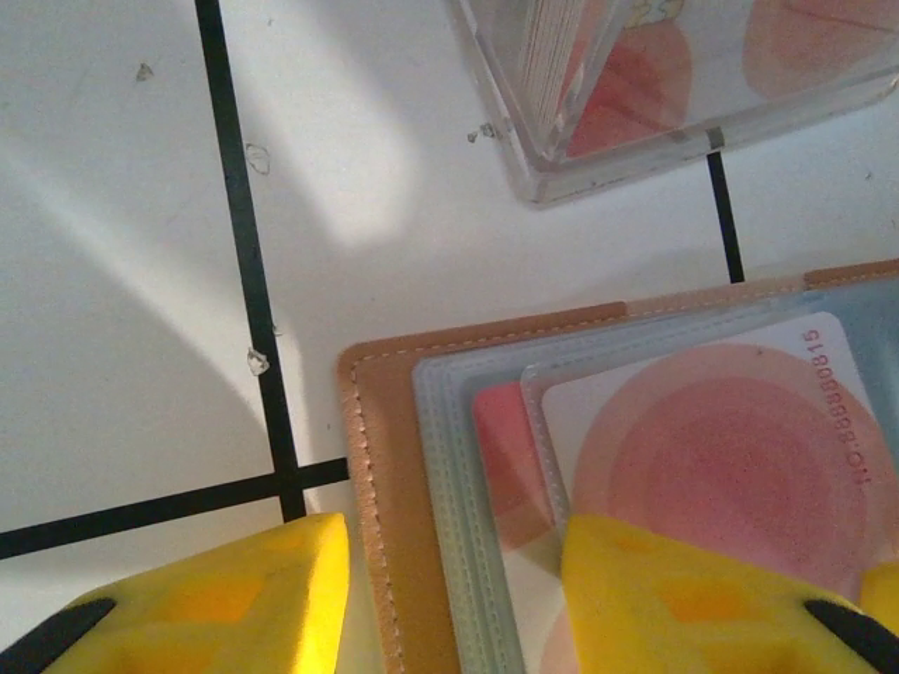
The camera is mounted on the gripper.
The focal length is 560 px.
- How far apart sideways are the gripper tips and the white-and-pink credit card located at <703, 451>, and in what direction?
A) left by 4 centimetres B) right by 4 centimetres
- B
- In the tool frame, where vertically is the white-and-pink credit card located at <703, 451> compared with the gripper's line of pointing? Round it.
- up by 1 centimetre
